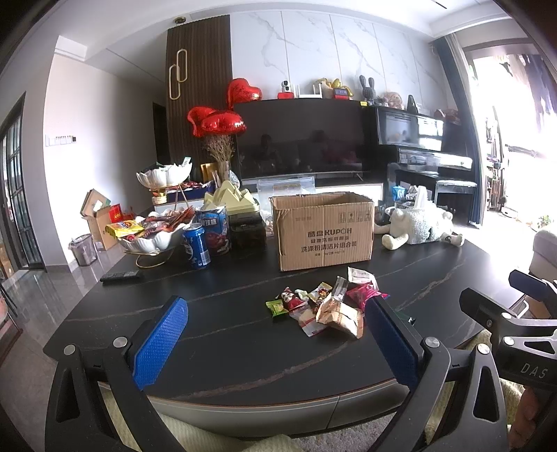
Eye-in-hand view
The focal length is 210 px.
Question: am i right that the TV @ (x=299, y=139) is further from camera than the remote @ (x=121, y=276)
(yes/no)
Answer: Yes.

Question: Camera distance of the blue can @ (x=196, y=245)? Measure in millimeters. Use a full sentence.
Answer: Looking through the camera, the blue can @ (x=196, y=245) is about 516 mm away.

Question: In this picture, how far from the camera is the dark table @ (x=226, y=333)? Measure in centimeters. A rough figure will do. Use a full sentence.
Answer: From the viewpoint of this photo, the dark table @ (x=226, y=333) is 33 cm away.

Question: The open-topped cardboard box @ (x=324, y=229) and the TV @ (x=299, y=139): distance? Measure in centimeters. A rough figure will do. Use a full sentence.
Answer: The segment joining the open-topped cardboard box @ (x=324, y=229) and the TV @ (x=299, y=139) has a length of 155 cm.

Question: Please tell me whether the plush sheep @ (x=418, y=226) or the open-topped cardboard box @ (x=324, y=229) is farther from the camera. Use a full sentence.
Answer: Checking the plush sheep @ (x=418, y=226) against the open-topped cardboard box @ (x=324, y=229), the farther from the camera turns out to be the plush sheep.

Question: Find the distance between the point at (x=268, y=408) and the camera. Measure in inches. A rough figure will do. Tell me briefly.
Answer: The point at (x=268, y=408) sits 8 in from the camera.

